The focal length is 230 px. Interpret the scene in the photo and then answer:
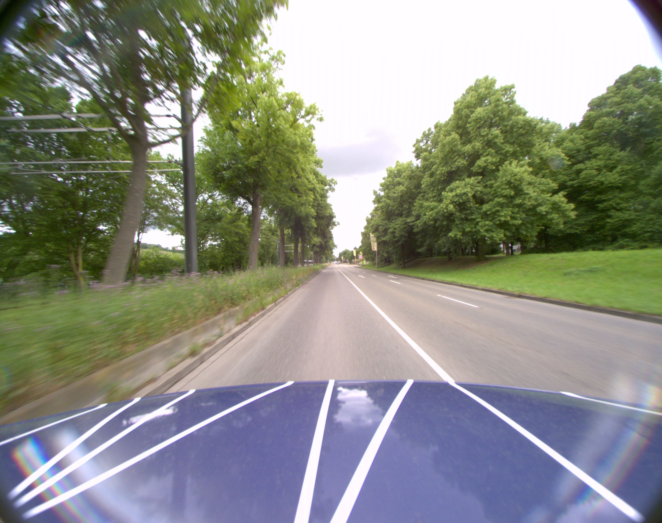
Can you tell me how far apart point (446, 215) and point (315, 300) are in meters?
14.5

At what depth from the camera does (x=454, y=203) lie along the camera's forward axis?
1851 cm

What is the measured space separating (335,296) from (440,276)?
468 inches

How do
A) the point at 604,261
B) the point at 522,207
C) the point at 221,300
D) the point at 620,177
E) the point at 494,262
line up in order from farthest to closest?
the point at 620,177, the point at 494,262, the point at 522,207, the point at 604,261, the point at 221,300

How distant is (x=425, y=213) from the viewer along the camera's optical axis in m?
23.2

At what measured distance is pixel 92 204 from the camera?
55.5 ft

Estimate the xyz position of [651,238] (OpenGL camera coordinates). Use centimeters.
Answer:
(2791, 225, -2034)

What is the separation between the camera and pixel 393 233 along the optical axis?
33.6 metres

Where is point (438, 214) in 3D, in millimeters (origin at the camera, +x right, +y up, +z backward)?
(9097, 4248, -19861)

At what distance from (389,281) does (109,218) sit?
22.0 m

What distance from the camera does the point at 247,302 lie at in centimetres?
724

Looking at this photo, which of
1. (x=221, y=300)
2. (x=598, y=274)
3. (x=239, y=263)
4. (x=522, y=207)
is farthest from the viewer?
(x=239, y=263)

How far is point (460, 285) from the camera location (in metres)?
14.7

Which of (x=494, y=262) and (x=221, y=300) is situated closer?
(x=221, y=300)

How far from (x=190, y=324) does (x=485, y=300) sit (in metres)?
10.5

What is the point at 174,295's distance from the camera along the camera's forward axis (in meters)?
5.20

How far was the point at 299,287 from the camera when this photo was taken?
14.7 m

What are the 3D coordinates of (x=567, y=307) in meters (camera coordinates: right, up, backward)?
(7.97, -1.46, -7.88)

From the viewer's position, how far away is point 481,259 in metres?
22.0

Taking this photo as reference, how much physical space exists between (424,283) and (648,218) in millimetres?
20969

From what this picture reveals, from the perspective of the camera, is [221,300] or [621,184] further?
[621,184]

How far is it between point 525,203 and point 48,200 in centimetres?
3085

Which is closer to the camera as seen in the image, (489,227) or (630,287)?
(630,287)
